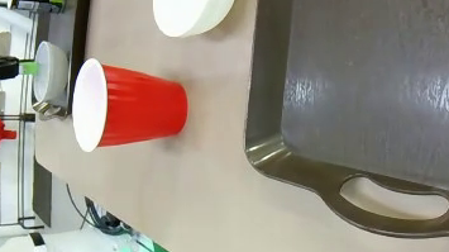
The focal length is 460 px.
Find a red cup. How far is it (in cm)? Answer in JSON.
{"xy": [120, 107], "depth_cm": 44.0}
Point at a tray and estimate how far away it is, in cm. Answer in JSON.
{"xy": [440, 31], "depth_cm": 27.6}
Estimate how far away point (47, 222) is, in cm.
374.6
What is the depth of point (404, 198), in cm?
30.1
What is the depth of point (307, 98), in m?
0.37
